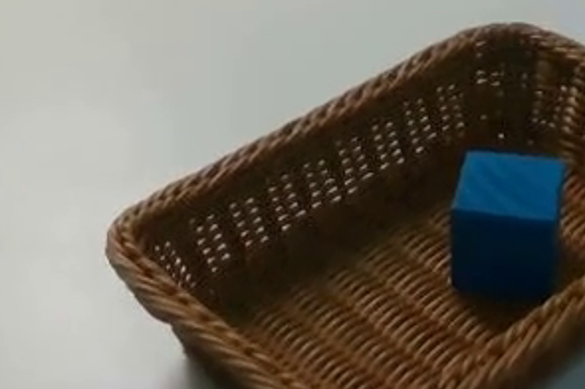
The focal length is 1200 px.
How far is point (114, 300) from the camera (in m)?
0.619
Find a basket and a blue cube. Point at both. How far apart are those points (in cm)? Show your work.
Basket: at (256, 354), depth ≈ 49.3 cm
Blue cube: at (510, 227), depth ≈ 57.2 cm
Gap in the image plane ≈ 12.7 cm
Depth gap = 57.2 - 49.3 = 7.9 cm
Total distance = √(gap in the image plane² + depth gap²) = √(12.7² + 7.9²) = 15.0 cm
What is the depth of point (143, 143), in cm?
72.7
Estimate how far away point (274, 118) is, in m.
0.747
